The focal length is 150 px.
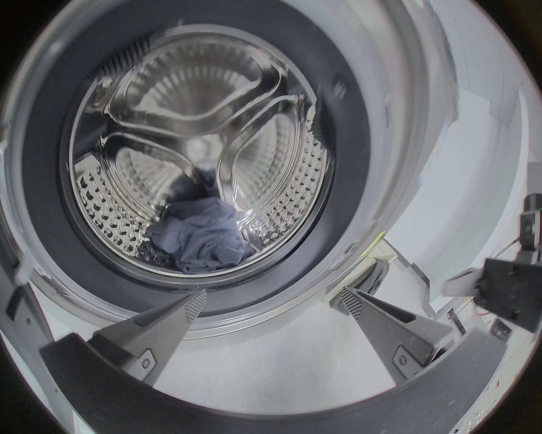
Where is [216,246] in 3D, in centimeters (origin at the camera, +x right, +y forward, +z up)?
(-10.4, 26.6, -5.7)

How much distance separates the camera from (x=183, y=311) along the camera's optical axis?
7.2 centimetres

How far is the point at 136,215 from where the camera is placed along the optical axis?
28.1 centimetres

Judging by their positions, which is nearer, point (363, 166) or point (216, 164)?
point (363, 166)

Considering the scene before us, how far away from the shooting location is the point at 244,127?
30.1cm

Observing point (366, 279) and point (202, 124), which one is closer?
point (202, 124)

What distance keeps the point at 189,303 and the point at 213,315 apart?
127 mm

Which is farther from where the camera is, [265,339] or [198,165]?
[265,339]

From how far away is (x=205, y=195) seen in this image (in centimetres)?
35.4

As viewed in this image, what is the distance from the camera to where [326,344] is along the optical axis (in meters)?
0.464

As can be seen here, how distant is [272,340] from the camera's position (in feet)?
1.400

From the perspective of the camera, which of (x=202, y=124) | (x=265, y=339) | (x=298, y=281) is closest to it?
(x=298, y=281)

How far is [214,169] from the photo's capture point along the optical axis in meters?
0.332

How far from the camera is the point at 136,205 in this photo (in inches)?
11.20

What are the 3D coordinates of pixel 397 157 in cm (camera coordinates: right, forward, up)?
(12.9, 11.4, 6.0)

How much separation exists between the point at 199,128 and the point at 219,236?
0.233 meters

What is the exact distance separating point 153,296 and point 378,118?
299 mm

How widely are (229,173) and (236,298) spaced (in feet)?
0.918

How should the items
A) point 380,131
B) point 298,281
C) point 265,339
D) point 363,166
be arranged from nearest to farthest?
point 380,131
point 363,166
point 298,281
point 265,339

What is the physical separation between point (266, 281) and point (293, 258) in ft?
0.183

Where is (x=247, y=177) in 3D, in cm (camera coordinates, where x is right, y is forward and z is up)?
(-6.2, 38.1, 10.3)

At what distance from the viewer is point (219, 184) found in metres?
0.355

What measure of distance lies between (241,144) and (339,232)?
29.0cm
